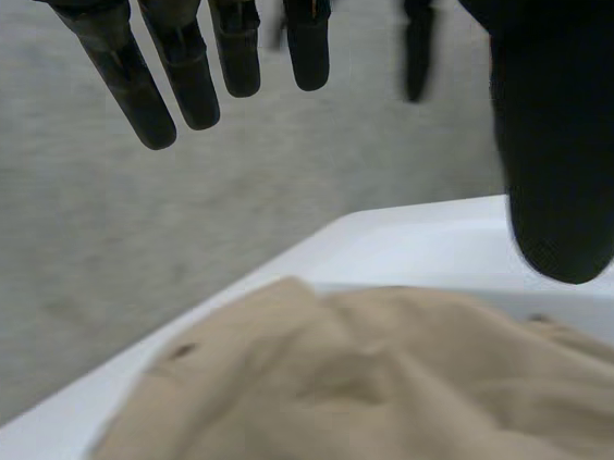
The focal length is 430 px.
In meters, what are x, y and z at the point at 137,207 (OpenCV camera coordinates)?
(-0.282, -0.038, 0.716)

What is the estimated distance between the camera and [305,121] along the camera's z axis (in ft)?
3.174

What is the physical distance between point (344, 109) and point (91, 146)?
0.600 metres

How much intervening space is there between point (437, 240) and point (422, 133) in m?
0.723

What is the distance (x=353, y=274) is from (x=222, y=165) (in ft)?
1.166

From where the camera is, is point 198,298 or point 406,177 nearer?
point 198,298

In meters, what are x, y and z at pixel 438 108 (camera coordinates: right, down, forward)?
(0.415, -0.386, 1.336)

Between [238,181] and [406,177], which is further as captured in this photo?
[406,177]

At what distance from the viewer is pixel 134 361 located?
637 millimetres

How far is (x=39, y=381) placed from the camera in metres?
0.614

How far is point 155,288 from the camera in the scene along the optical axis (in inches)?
28.69

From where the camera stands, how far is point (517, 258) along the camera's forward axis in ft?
1.618

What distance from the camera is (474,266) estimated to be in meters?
0.514

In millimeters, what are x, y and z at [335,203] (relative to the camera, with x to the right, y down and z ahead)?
(69, -63, 1020)

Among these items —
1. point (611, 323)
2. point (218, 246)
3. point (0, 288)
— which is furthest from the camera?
point (218, 246)

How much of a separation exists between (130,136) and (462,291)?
57.1 centimetres

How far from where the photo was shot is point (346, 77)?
1062 mm

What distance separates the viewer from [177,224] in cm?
76.0

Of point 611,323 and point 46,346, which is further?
point 46,346

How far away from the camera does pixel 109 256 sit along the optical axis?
684mm

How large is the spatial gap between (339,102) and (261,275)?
490 mm

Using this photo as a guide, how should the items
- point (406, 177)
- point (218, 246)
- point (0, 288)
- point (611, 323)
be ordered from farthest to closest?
point (406, 177) → point (218, 246) → point (0, 288) → point (611, 323)

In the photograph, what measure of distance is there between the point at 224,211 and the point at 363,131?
46.3 cm
